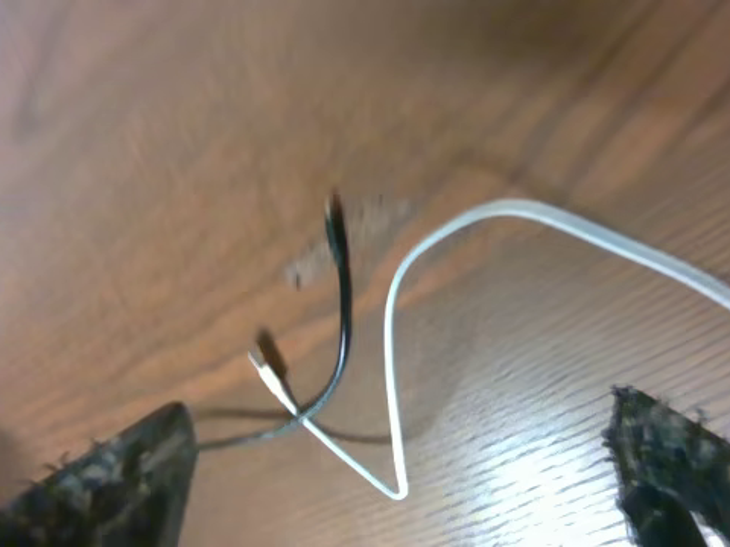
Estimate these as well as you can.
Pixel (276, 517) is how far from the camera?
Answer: 30.3 centimeters
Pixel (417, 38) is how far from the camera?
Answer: 23.7 centimeters
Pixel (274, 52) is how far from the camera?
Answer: 27.2 centimeters
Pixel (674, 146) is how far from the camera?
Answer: 19.4 centimeters
